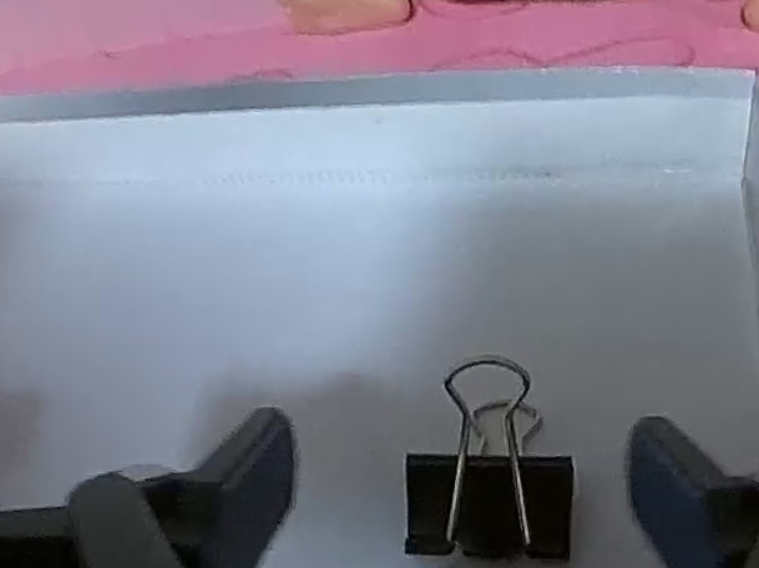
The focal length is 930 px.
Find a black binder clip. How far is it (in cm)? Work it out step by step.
Position in the image: (491, 506)
Endpoints: (406, 457), (570, 457)
Apparent size = 570 - 406 = 164 px
Physical size: about 3.3 cm
Depth = focal length * physical size / apparent size = 930 * 3.3 / 164 = 18.7 cm
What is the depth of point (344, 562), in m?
0.18
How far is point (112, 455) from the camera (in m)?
0.21
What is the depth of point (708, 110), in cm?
25.1
